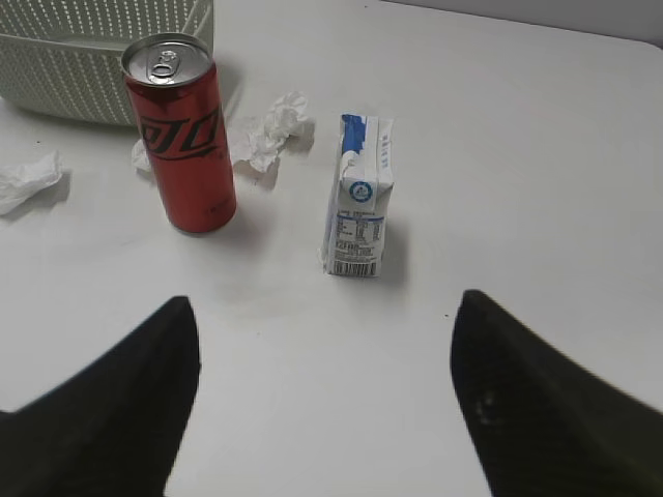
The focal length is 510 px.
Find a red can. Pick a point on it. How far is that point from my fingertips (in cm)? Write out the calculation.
Where the fingertips would meet: pixel (328, 336), depth ≈ 12.1 cm
Red can: pixel (181, 136), depth ≈ 31.7 cm
Ahead = object depth - fingertip depth = 31.7 - 12.1 = 19.6 cm
Right of the fingertips ≈ -9.3 cm
Down from the fingertips ≈ -8.4 cm
Total distance = √(ahead² + right² + down²) = √(19.6² + (-9.3)² + (-8.4)²) = 23.3 cm
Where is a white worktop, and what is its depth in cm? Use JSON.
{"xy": [539, 176], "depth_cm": 45.6}
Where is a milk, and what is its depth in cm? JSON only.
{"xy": [359, 198], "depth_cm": 31.1}
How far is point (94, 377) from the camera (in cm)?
8.3
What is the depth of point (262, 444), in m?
0.30
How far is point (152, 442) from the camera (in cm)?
9.3
